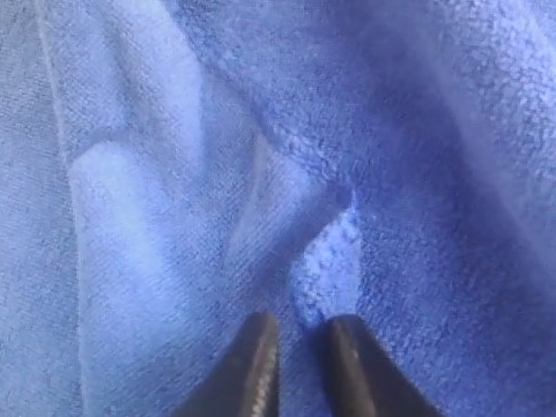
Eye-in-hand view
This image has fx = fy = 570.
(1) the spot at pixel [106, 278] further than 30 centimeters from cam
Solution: nope
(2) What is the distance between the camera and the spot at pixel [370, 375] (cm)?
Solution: approximately 9.0 centimeters
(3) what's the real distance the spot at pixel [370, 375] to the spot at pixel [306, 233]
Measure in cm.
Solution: approximately 5.2 centimeters
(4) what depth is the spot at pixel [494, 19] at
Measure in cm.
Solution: approximately 11.9 centimeters
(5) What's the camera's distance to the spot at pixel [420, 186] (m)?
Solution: approximately 0.138 meters
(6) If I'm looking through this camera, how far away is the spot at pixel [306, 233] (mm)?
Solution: approximately 137 millimeters
